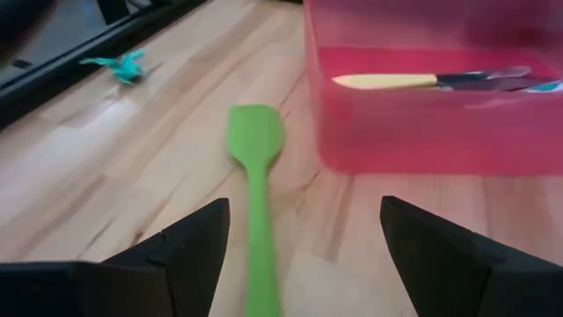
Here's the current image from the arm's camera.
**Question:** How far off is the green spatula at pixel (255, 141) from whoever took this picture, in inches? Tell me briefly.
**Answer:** Depth: 7.8 inches.

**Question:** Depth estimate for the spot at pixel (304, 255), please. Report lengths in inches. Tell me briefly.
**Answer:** About 5.8 inches from the camera.

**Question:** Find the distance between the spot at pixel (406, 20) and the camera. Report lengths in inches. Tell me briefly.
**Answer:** Close to 11.2 inches.

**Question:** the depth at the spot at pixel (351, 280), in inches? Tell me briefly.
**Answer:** Roughly 5.5 inches from the viewpoint.

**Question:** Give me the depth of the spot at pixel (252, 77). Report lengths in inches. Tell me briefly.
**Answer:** Depth: 10.1 inches.

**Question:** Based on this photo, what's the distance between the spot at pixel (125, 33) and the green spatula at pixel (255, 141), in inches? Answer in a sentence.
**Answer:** The distance is about 8.1 inches.

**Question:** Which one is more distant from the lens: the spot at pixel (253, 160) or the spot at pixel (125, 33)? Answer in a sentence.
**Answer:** It would be the spot at pixel (125, 33).

